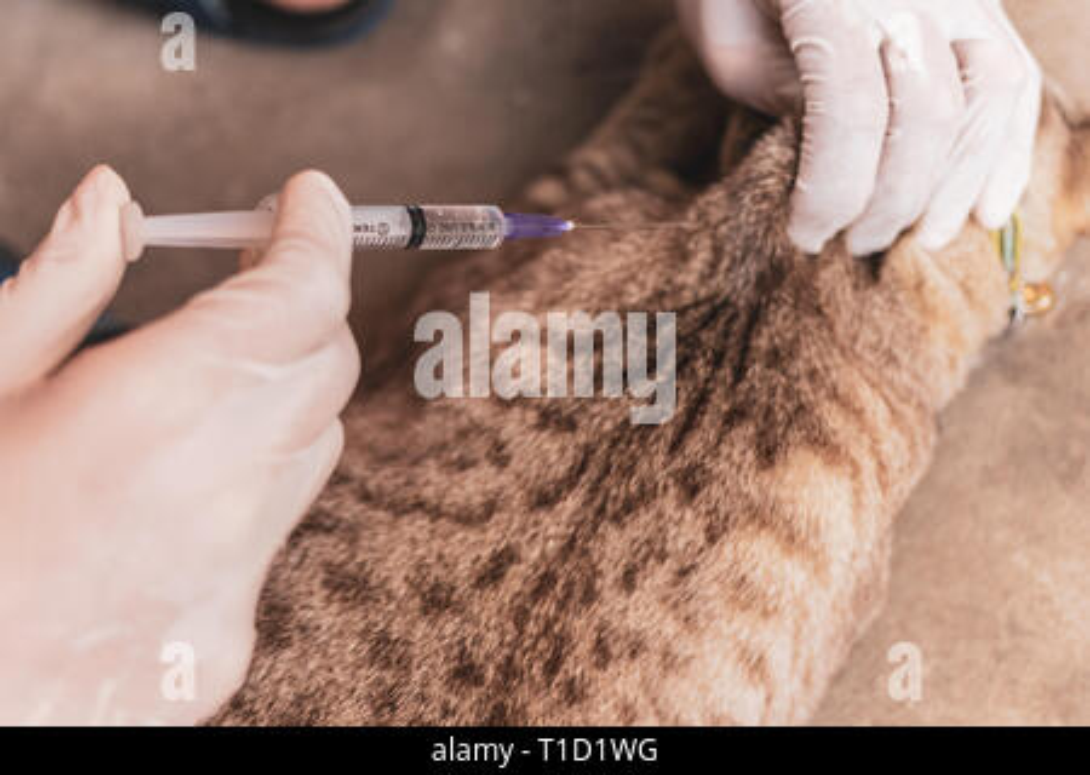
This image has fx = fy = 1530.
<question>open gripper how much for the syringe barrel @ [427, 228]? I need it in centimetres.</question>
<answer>0.9 cm.</answer>
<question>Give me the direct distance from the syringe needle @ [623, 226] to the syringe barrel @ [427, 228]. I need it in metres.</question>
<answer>0.058 m.</answer>
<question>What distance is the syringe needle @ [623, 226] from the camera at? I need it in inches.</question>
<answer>14.3 in.</answer>
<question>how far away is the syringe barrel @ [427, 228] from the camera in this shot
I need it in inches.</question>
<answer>12.8 in.</answer>
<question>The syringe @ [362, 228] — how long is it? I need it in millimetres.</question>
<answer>95 mm.</answer>
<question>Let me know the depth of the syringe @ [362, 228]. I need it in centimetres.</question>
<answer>32.3 cm.</answer>
